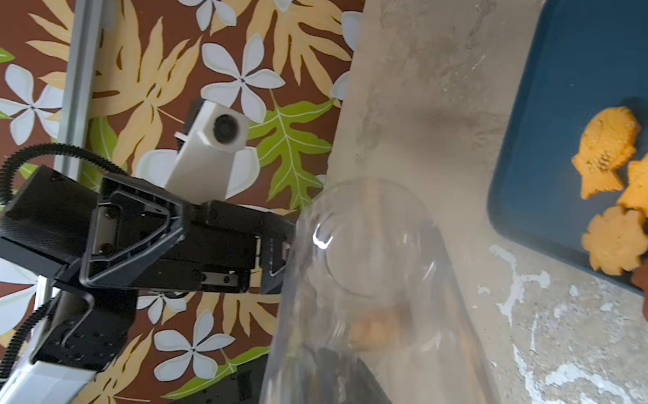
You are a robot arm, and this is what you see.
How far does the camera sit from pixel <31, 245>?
32 centimeters
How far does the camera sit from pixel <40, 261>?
33 centimeters
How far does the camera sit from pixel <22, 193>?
31 centimeters
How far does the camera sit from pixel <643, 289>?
20 centimeters
